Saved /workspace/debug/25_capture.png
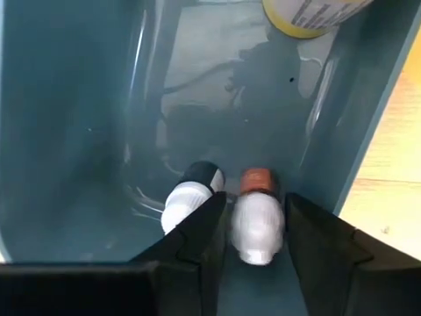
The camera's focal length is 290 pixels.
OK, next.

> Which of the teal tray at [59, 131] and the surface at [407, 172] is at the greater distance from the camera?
The surface at [407, 172].
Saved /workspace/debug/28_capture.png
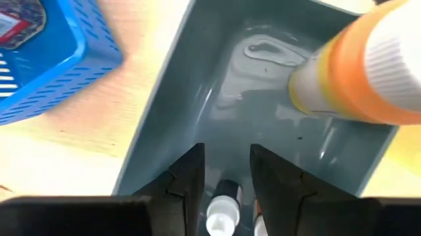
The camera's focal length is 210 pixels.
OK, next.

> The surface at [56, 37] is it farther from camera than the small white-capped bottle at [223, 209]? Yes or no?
Yes.
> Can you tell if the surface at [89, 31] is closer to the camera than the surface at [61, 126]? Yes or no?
Yes.
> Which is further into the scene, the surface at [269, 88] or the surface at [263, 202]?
The surface at [269, 88].
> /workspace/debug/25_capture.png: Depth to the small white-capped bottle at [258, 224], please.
90 mm.
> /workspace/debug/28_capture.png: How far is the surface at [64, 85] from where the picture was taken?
124 mm.
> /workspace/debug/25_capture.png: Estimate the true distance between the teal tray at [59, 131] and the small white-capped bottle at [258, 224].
74 mm.
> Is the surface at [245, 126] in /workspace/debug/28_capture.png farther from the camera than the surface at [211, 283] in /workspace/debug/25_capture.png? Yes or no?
Yes.
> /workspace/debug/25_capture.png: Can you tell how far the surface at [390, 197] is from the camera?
126 mm.
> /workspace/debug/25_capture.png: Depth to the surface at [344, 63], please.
110 mm.
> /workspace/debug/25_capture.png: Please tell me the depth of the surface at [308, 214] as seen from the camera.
83 mm.
